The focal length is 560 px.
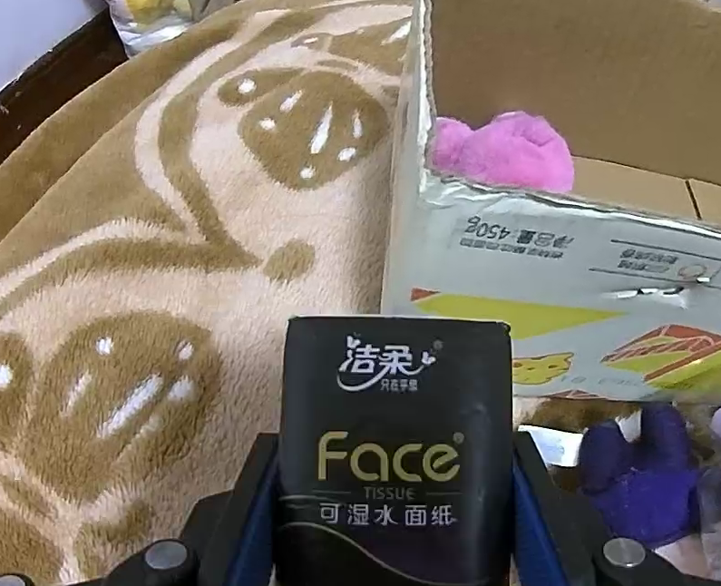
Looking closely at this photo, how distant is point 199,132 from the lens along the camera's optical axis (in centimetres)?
30.3

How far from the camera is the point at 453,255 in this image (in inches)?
5.21

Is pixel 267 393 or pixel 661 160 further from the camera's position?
pixel 661 160

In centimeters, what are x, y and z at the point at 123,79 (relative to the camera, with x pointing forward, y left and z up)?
(37.4, 18.0, 16.1)

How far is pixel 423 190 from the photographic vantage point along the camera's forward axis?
0.118 m

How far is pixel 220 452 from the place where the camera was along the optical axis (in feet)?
0.647

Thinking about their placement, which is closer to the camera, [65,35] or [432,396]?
[432,396]

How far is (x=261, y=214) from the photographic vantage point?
0.267 m

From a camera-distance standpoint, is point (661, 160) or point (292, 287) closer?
point (292, 287)

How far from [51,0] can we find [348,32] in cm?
87.2

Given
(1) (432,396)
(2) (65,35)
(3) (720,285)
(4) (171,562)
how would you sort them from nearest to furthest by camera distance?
1. (4) (171,562)
2. (1) (432,396)
3. (3) (720,285)
4. (2) (65,35)

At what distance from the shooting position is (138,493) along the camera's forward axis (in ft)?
0.611

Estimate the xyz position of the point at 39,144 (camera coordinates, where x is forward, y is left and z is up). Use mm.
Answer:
(361, 242, 111)

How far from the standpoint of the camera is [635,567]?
0.229 ft

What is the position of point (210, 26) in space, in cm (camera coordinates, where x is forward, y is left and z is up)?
(39.1, 11.8, 20.6)

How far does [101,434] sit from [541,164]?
0.679 feet

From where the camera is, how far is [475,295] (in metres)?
0.147

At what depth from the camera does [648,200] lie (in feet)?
0.890

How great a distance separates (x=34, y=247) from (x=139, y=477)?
0.144m

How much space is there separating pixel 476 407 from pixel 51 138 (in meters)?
0.387

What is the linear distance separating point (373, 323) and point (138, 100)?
0.331m

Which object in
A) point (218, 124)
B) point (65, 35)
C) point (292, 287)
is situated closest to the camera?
point (292, 287)

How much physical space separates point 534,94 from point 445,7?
0.065 meters
